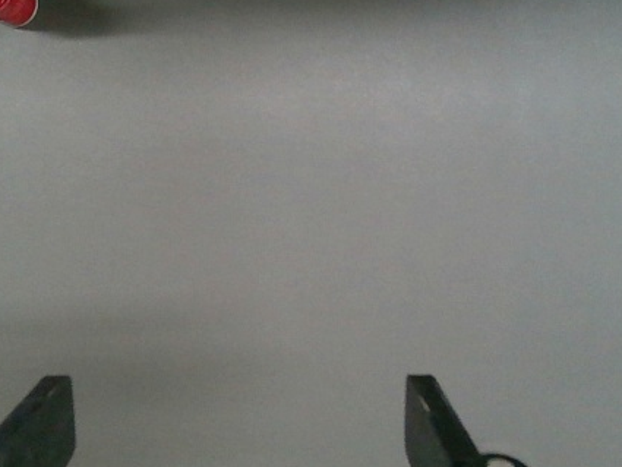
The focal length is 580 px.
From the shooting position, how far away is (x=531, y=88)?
0.606m

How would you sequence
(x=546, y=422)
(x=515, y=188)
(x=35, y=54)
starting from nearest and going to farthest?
1. (x=35, y=54)
2. (x=515, y=188)
3. (x=546, y=422)

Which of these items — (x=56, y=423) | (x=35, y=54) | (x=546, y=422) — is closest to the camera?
(x=56, y=423)

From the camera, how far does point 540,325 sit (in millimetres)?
662

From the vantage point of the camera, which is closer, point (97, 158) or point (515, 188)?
point (97, 158)

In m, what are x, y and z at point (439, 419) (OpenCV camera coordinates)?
(0.026, 0.037, 0.124)

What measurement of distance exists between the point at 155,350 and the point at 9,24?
0.358 metres

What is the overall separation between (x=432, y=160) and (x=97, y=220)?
13.93 inches

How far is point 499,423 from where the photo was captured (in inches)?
27.00

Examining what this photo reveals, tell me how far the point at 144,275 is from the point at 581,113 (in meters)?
0.487

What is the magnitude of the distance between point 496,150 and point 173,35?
0.352 metres

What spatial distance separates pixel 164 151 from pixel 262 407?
0.297 m

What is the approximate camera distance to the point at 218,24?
56.1 cm

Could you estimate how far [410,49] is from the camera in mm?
586

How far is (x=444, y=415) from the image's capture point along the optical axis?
4.96 inches

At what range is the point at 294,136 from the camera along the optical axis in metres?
0.592

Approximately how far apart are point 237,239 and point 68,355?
221 millimetres

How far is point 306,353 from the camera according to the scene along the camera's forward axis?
64.2 cm

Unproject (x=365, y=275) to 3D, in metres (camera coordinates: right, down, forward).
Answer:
(0.057, 0.045, 0.631)

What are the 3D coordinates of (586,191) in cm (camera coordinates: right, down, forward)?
(29.0, -4.6, 63.7)

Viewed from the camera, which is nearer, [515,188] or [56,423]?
[56,423]

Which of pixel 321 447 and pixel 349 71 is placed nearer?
pixel 349 71

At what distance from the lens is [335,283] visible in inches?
24.77
